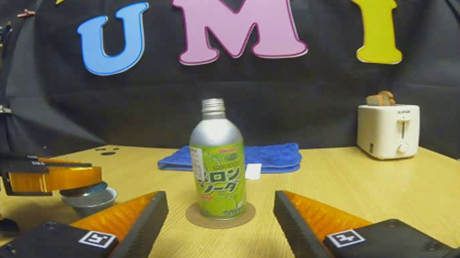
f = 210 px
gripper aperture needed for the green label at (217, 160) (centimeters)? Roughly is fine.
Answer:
6 centimeters
